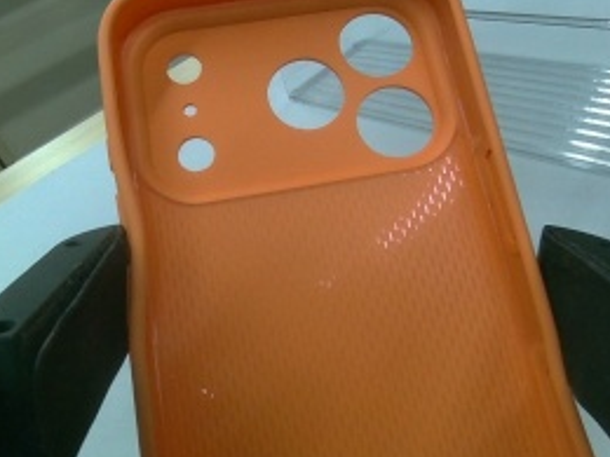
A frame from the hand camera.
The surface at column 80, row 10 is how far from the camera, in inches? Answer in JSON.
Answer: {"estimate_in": 54.0}
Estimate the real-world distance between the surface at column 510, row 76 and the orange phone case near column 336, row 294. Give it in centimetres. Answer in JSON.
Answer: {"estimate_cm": 28.2}
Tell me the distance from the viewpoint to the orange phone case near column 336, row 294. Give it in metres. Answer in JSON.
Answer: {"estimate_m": 0.091}
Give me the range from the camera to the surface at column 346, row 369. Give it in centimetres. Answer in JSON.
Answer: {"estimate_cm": 8.8}
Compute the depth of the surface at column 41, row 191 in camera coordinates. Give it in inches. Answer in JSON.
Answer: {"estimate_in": 13.7}
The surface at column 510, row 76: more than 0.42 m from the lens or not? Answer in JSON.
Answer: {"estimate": false}
